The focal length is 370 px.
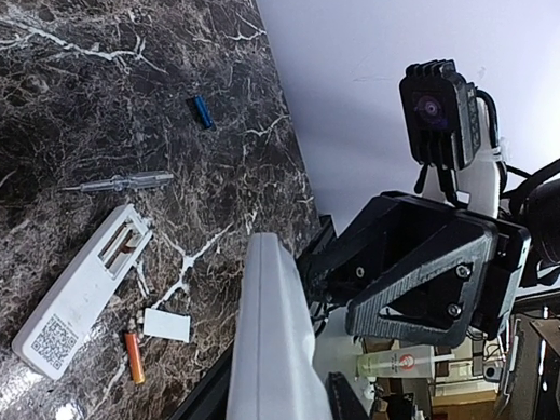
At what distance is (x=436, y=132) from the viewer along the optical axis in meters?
0.174

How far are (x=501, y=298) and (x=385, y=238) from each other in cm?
7.3

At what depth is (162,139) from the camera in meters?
0.360

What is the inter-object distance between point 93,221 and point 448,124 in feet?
0.842

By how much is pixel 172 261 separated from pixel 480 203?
27.3 centimetres

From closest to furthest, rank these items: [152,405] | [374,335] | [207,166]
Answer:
1. [374,335]
2. [152,405]
3. [207,166]

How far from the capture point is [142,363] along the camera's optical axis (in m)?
0.284

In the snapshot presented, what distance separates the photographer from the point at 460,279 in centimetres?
16.1

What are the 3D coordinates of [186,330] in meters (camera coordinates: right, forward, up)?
(-0.090, 0.338, -0.117)

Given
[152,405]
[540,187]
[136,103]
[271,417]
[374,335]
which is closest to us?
[271,417]

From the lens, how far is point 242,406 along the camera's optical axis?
0.062m

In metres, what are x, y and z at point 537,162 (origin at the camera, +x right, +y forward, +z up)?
(0.529, 0.628, 0.091)

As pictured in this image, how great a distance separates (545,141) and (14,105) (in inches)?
32.89

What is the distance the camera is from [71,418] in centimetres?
20.8

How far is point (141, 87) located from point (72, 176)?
0.131 meters

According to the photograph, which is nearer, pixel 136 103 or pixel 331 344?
pixel 136 103

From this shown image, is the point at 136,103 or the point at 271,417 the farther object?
the point at 136,103

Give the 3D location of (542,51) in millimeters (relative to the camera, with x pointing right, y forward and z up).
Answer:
(524, 560, 309)

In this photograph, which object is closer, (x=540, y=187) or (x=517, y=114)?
(x=540, y=187)

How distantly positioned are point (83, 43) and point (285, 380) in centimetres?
32.4

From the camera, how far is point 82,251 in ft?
0.800

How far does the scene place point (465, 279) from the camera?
0.160m

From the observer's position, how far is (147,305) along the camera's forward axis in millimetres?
305
